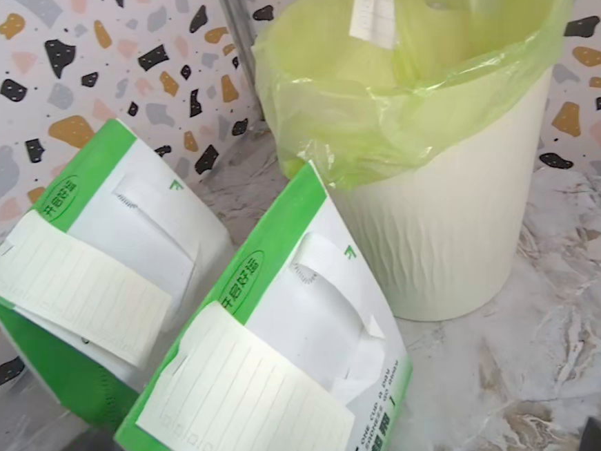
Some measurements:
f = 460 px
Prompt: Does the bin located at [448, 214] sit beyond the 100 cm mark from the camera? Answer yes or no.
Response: no

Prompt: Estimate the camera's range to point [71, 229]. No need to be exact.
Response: roughly 42 cm

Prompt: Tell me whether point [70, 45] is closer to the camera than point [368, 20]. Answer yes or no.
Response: no

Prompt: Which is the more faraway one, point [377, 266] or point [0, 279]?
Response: point [377, 266]

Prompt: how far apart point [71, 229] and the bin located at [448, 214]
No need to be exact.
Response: roughly 32 cm

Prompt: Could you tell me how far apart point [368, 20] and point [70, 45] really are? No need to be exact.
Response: roughly 47 cm

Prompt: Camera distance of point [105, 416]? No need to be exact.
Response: roughly 46 cm

